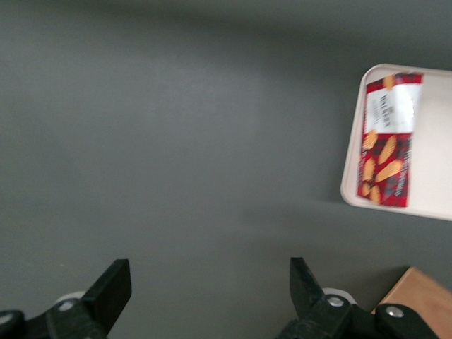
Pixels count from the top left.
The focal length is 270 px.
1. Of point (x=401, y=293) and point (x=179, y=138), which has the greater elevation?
point (x=401, y=293)
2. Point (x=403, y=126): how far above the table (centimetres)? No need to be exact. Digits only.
10
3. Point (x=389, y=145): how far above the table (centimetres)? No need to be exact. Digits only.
7
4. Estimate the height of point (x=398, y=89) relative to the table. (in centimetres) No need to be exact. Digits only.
10
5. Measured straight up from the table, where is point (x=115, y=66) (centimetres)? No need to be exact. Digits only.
0
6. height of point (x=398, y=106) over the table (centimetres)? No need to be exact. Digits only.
10
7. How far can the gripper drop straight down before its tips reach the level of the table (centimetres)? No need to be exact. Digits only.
39
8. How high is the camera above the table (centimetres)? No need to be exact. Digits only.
55
